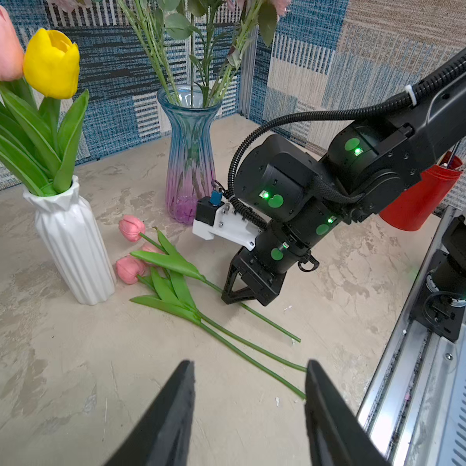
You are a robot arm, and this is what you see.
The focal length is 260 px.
The gap between the jaw tips and the white vase is about 29 centimetres.
Along the tool axis, the yellow tulip at (x=53, y=55) sits beyond the tool tip by 15 centimetres.
Centering the claw on the yellow tulip at (x=53, y=55) means moving it 14 centimetres left and 11 centimetres up.
To grasp the stem at (x=200, y=324), the jaws have to slide left.
As far as I can tell, the stem at (x=200, y=324) is 38 centimetres from the camera.
